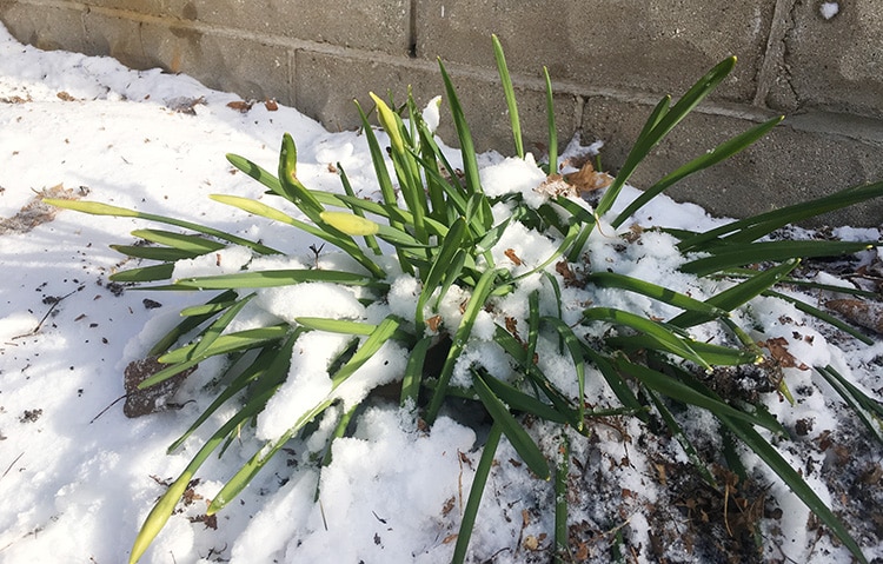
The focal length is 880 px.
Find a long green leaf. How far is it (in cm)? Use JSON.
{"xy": [158, 219], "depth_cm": 78.2}
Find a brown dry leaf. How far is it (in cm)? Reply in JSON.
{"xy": [152, 392], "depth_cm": 76.6}
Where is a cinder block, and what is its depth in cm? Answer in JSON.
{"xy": [426, 83], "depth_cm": 114.5}
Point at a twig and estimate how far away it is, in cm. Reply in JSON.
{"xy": [47, 314], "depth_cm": 84.9}
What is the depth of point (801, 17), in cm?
90.8
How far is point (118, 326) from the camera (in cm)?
84.4
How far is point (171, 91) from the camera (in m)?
1.334
